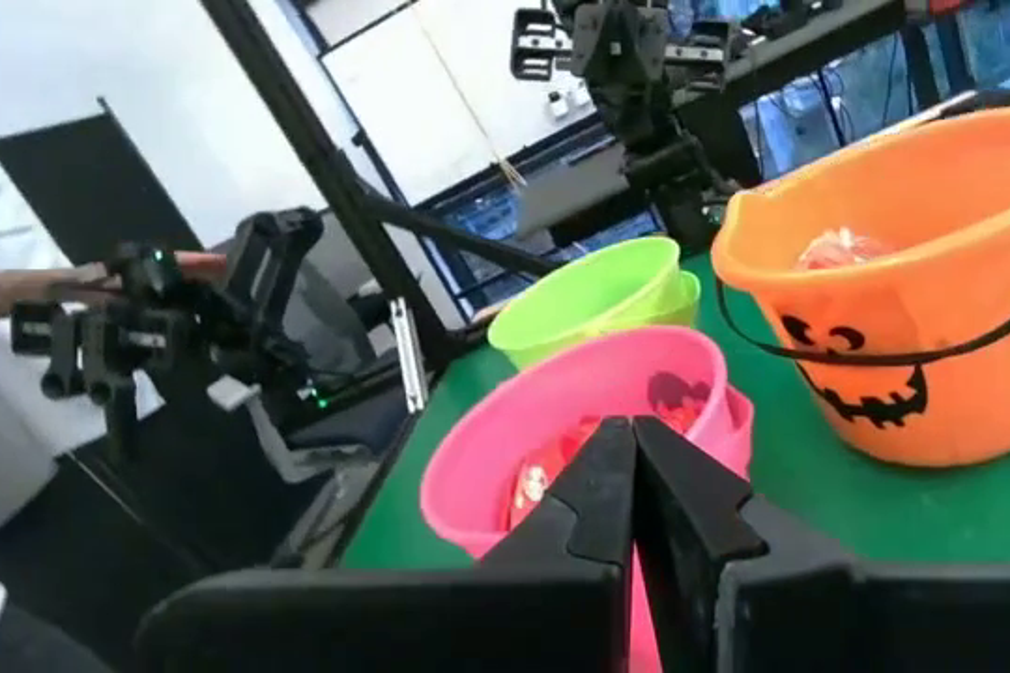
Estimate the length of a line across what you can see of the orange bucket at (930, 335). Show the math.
True size ≈ 17.8 cm
Opposite edges: (898, 133), (983, 459)
Size in the image = √((983 - 898)² + (459 - 133)²) = 337 px
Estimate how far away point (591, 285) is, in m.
0.497
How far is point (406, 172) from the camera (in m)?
2.593
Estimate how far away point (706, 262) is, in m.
0.700
